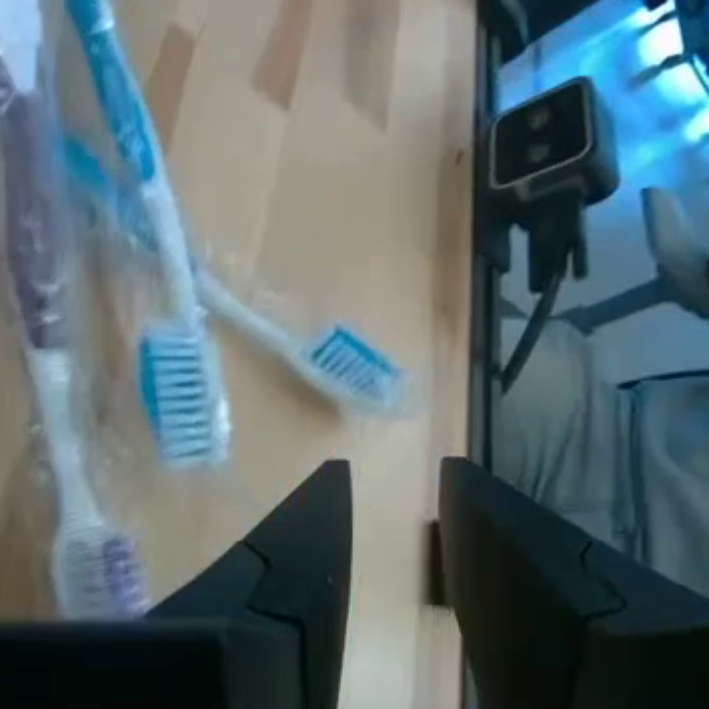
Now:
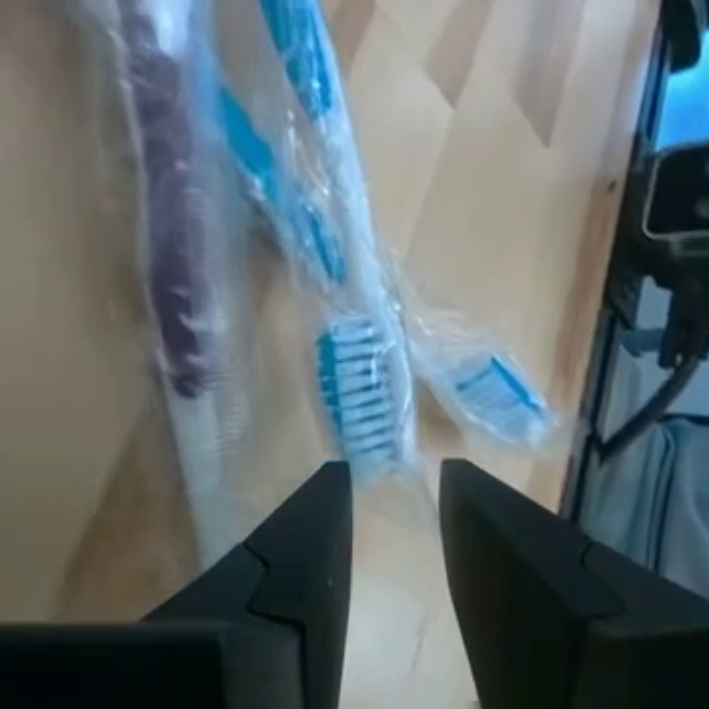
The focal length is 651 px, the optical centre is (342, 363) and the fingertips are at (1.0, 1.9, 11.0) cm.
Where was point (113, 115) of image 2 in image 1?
out of view
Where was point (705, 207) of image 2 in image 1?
[536, 152]
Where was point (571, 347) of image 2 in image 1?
[450, 292]
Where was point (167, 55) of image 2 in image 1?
[22, 95]
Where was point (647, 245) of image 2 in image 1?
[498, 196]
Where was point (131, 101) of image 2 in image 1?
out of view
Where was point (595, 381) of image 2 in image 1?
[482, 319]
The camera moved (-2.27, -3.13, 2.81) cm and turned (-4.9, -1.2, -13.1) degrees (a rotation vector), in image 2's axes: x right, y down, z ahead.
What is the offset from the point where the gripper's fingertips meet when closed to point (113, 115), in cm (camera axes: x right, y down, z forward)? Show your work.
Same point in image 1: out of view, so can't triangulate
Depth by eye ≈ 10.2 cm
Right of the camera = (x − centre x) × depth ÷ focal length = (113 − 342) × 10.2 ÷ 651 = -3.6 cm
Down from the camera = (y − centre y) × depth ÷ focal length = (115 − 363) × 10.2 ÷ 651 = -3.9 cm
Offset = (right, down, depth) − fingertips = (-3.6, -3.9, 10.2) − (1.0, 1.9, 11.0) = (-4.6, -5.8, -0.8) cm
Is that point where the fingertips would close? no
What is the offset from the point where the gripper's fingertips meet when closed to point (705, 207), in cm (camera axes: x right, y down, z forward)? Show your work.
Same point in image 1: (536, 152)
Lens distortion: small
With the camera's turn undone = (536, 152) rotated by (4.9, 1.2, 13.1) degrees = (608, 141)
Parallax in x = 608 − 705 = -97 px
Pixels from centre = 608 − 342 = 266 px
Depth = (focal length × move right − pixels from centre × move ahead) ÷ parallax = (651 × (-2.27) − 266 × 2.81) ÷ (-97) = (-1477.77 − 747.46) ÷ (-97) = -2225.23 ÷ (-97) = 22.9 cm
Right of the camera ≈ 12.9 cm
Down from the camera ≈ -5.6 cm
Offset = (right, down, depth) − fingertips = (12.9, -5.6, 22.9) − (1.0, 1.9, 11.0) = (11.9, -7.5, 11.9) cm
Is that point where the fingertips would close? no
